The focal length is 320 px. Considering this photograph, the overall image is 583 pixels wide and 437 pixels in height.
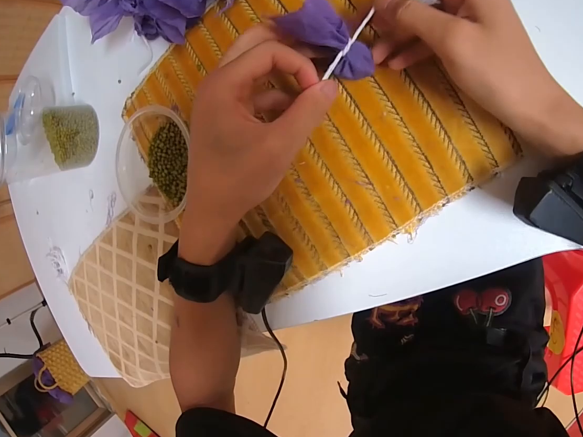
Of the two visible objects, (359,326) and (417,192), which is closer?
(417,192)

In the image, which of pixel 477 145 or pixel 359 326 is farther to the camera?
pixel 359 326

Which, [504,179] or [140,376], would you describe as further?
[140,376]

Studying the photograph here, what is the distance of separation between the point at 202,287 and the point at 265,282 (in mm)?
47

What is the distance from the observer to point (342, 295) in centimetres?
25.8

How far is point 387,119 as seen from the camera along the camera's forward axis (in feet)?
0.699

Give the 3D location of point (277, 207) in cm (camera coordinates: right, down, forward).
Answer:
(-1.1, -0.9, 25.9)

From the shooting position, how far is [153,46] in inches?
10.66

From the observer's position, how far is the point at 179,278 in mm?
216

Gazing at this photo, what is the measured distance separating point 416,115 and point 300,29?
0.326 ft

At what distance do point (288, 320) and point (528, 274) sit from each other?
0.311 meters

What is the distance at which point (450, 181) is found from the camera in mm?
205

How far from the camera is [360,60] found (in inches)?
7.06

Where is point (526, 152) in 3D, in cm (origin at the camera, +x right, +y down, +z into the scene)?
(16.3, -5.0, 17.8)

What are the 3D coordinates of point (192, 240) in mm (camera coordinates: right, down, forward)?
(-65, 14, 204)

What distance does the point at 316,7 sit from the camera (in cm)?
15.5

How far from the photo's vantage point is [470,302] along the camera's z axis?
1.189 feet

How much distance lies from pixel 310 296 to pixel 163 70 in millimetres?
255

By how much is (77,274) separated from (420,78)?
20.31 inches

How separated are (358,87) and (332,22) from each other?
0.065 m

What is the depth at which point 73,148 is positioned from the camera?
0.298m
